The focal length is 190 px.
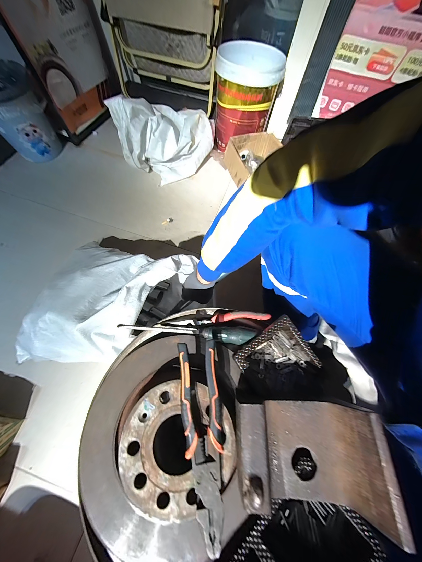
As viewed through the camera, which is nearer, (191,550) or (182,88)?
(191,550)

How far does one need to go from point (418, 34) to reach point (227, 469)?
1233mm

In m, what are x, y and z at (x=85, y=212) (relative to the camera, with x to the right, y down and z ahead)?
(-0.541, -0.298, 0.827)

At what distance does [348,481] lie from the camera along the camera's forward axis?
8.67 inches

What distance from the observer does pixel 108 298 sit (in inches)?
19.38

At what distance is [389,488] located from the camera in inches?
7.17

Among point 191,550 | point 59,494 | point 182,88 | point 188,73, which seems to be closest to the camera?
point 191,550

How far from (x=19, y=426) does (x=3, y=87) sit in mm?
1201

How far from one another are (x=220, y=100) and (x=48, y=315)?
1.075 meters

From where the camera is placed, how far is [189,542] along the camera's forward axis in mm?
237

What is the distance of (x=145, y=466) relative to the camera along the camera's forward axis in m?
0.233

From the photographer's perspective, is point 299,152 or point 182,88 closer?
point 299,152

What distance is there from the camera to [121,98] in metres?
0.651

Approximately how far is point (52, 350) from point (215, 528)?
1.681ft

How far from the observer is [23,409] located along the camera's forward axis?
0.547 meters

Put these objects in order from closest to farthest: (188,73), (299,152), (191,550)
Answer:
(299,152) < (191,550) < (188,73)

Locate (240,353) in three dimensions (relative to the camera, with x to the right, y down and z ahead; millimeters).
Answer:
(47, 115, 303)

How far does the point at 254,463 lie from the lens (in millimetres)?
217

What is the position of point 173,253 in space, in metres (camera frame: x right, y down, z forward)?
(-0.154, -0.115, 0.785)

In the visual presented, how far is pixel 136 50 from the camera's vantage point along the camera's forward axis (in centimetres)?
87.2

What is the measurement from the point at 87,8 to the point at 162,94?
1.310 ft

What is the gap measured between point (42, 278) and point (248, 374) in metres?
0.856
